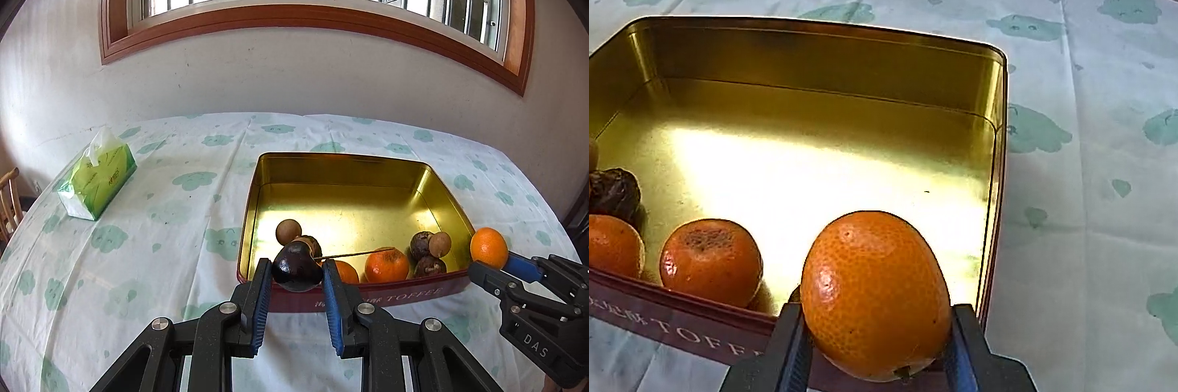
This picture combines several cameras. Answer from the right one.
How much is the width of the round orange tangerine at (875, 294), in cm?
Roughly 3 centimeters.
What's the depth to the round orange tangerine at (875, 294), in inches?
Maybe 4 inches.
